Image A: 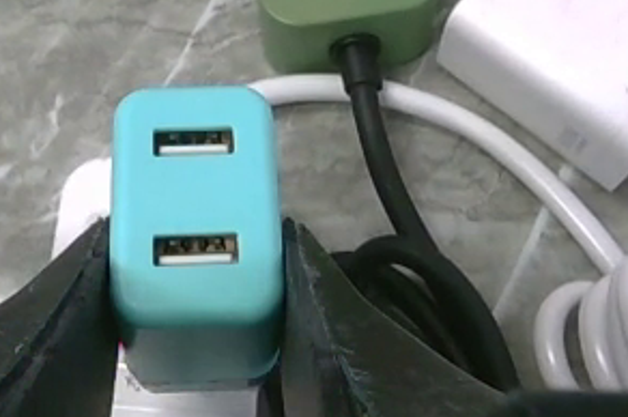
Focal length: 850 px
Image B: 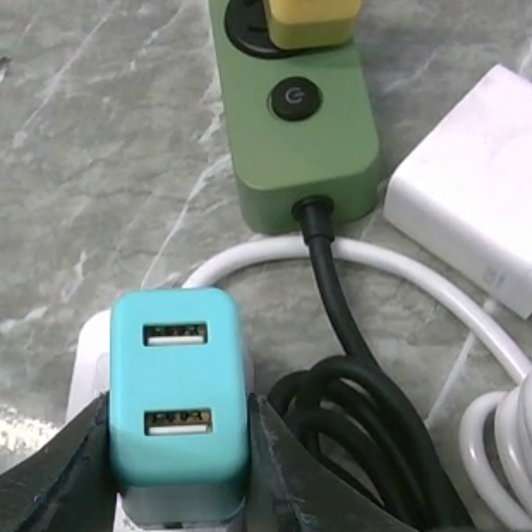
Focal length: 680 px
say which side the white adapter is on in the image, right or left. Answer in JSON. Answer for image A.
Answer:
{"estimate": "right"}
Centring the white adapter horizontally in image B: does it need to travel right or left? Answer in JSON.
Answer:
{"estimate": "left"}
